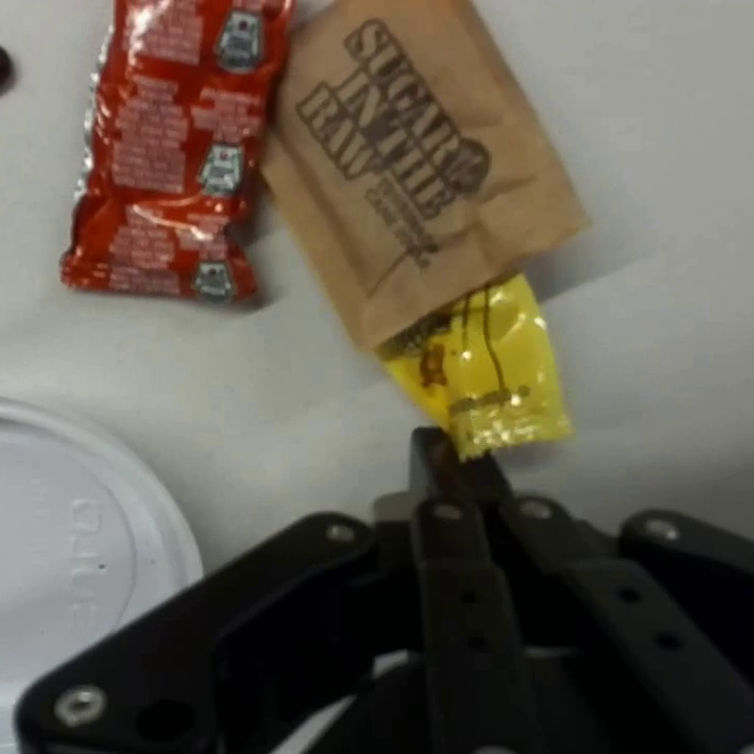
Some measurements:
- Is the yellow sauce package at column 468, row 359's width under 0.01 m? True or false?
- False
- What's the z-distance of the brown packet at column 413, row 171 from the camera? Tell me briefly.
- 0.143 m.
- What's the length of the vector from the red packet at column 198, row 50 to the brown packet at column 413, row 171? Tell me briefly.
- Roughly 0.045 m.
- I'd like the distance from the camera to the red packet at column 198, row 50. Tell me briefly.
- It's about 0.139 m away.
